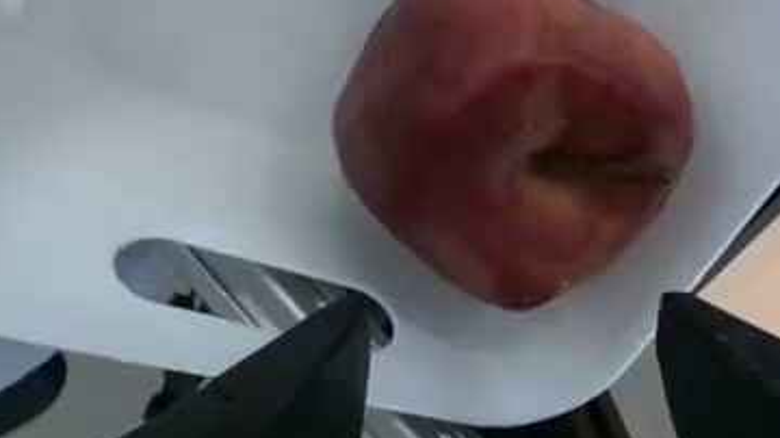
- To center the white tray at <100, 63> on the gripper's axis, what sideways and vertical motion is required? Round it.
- The in-plane displacement from the gripper axis to the white tray at <100, 63> amounts to 10 cm to the left and 3 cm up.
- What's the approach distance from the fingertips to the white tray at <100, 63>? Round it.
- 8 cm.
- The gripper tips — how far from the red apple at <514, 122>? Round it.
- Close to 4 cm.
